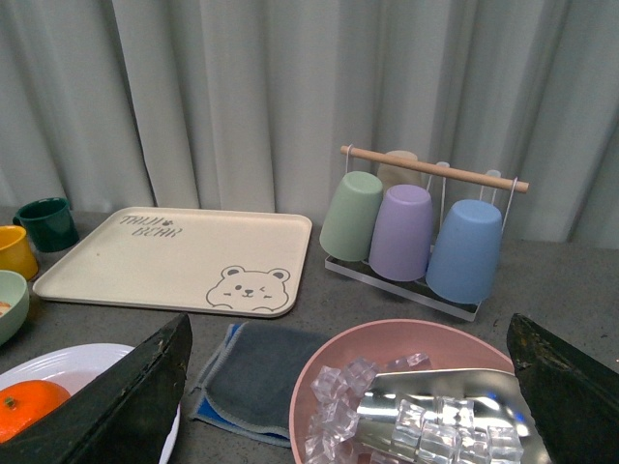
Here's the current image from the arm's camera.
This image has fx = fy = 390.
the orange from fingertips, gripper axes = left by 0.253 m, down by 0.221 m, forward by 0.140 m
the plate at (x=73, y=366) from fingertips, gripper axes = left by 0.263 m, down by 0.257 m, forward by 0.209 m
